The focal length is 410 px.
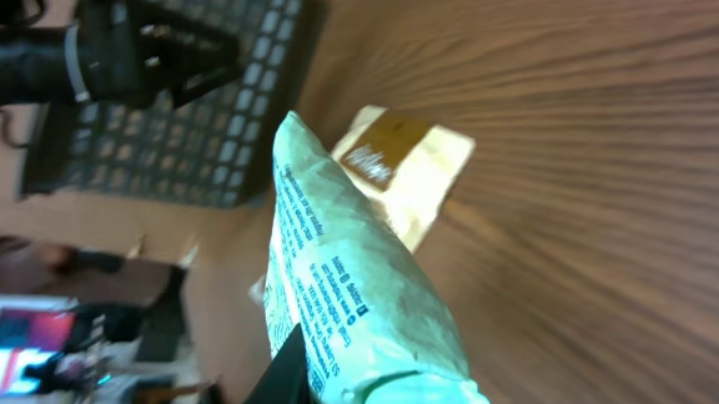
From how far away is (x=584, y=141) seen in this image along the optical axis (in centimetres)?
20.7

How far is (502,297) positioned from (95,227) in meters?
0.907

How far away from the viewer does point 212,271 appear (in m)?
0.741

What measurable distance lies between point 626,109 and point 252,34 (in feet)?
1.510

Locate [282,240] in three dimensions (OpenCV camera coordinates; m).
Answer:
(-0.019, 0.009, 0.100)

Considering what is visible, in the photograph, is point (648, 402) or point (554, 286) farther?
point (554, 286)

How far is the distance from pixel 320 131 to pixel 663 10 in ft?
1.171

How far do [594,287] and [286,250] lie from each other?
15.7 cm

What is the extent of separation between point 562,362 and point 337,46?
17.34 inches

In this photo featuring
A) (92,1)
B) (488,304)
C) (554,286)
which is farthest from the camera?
(92,1)

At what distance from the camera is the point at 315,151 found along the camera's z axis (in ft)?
0.377

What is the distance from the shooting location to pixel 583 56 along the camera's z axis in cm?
22.0

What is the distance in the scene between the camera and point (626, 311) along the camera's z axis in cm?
17.3

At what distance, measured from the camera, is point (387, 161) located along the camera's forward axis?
31.4 centimetres

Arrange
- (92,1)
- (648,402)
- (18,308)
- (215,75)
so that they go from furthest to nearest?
(18,308) → (215,75) → (92,1) → (648,402)

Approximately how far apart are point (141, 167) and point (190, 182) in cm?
6.0

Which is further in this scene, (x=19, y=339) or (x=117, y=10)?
(x=19, y=339)

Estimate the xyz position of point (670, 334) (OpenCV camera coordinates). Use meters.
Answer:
(0.123, 0.052, 0.158)

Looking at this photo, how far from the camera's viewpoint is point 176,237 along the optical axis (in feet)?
3.159

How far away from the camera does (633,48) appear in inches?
7.76

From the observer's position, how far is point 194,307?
78.9 centimetres

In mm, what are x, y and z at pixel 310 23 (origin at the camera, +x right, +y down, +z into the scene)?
(-70, -255, 571)

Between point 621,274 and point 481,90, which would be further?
point 481,90
